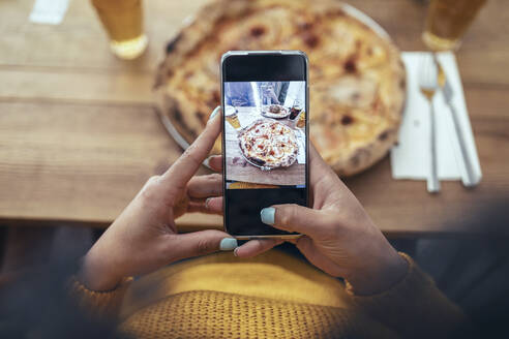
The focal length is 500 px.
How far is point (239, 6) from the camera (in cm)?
68.9
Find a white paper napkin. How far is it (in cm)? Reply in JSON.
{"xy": [419, 127], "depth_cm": 63.3}
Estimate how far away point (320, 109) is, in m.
0.642
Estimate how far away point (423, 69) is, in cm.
66.5
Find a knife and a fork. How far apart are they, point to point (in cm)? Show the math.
Knife: at (459, 137), depth ~ 62.0 cm
Fork: at (429, 94), depth ~ 64.3 cm
Gap across the image ~ 6.4 cm
Depth gap = 64.3 - 62.0 = 2.3 cm
Total distance = sqrt(gap across the image**2 + depth gap**2) = sqrt(6.4**2 + 2.3**2) = 6.8 cm
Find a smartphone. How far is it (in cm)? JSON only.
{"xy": [263, 137], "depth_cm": 45.9}
